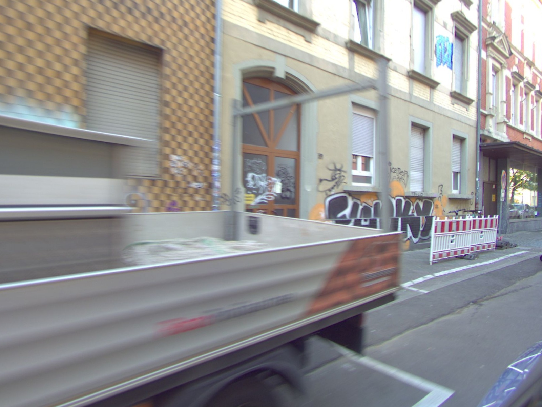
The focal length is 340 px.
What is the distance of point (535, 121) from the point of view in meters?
18.8

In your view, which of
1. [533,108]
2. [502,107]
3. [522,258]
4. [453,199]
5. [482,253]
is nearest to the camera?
[522,258]

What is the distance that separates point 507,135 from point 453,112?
4.92m

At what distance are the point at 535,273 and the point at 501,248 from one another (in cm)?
363

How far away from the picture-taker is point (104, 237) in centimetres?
302

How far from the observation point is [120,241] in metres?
3.11

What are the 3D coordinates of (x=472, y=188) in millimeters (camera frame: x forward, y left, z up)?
(13372, -7594, 558)

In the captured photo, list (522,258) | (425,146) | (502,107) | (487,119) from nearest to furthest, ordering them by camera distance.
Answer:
(522,258), (425,146), (487,119), (502,107)

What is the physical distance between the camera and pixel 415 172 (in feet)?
35.8

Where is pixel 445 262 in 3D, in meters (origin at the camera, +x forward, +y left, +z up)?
(8.20, -4.05, -1.33)

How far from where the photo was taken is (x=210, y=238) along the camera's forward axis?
380 centimetres

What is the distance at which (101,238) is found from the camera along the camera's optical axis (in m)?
3.00

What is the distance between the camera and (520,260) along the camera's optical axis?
8.98 metres

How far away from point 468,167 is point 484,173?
137 centimetres

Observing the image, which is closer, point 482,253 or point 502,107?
point 482,253

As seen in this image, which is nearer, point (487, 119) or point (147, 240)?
point (147, 240)

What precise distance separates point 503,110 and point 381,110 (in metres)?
16.4

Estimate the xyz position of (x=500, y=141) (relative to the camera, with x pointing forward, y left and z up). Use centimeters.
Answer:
(1322, -855, 223)

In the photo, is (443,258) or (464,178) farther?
(464,178)

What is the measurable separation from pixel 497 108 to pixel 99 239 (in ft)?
57.7

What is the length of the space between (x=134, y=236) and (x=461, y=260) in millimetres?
8177

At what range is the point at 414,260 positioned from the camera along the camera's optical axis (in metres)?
8.31

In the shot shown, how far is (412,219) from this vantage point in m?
10.3
